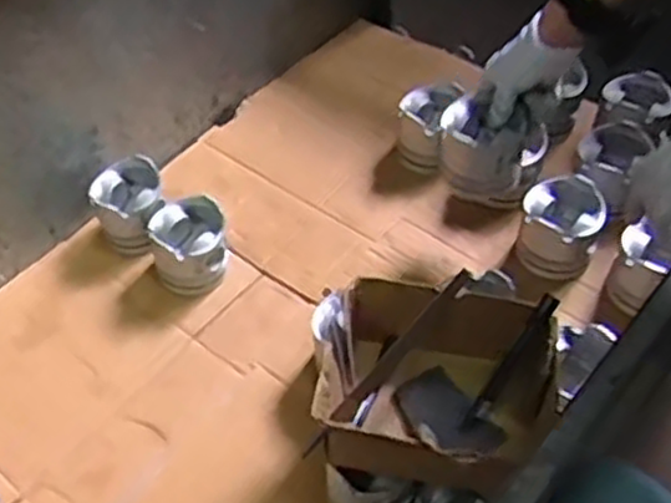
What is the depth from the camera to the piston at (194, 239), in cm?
109.2
